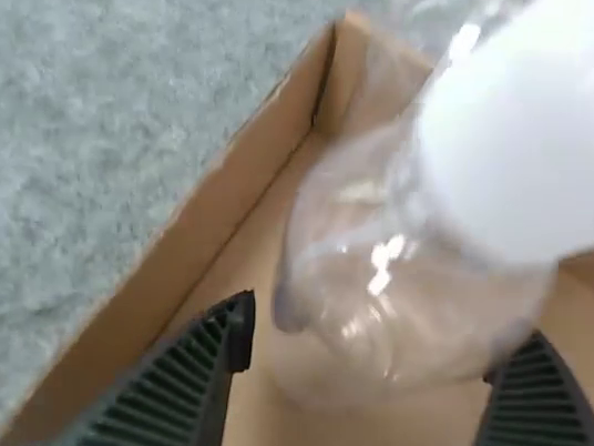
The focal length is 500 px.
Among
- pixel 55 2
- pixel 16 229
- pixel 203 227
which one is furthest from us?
pixel 55 2

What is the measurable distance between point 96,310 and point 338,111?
10.9 centimetres

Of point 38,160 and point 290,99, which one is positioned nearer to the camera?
point 290,99

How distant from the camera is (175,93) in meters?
0.20

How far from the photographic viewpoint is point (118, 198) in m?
0.18

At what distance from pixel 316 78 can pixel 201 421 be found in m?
0.12

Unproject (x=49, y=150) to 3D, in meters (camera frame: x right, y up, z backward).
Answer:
(-0.090, 0.026, -0.183)

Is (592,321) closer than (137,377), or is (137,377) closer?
(137,377)

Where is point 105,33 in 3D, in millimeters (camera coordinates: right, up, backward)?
(-80, 79, -211)

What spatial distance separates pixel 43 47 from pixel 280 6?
4.05 inches

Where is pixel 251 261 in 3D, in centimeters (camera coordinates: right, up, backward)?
(-1.6, -1.3, -17.1)

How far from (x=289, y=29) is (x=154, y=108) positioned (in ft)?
0.24

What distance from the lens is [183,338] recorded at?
10.5 cm

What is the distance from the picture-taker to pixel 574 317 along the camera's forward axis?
177mm

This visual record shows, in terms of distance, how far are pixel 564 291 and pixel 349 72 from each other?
0.11 metres

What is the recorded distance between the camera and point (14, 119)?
0.613 feet

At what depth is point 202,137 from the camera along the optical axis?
0.19 meters

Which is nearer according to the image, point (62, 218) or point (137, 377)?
point (137, 377)

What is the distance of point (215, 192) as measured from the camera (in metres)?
0.14

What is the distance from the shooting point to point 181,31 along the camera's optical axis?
21.7 cm

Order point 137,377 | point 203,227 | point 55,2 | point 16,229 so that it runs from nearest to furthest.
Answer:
point 137,377, point 203,227, point 16,229, point 55,2

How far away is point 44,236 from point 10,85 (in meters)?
0.07

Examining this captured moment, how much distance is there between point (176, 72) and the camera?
207mm
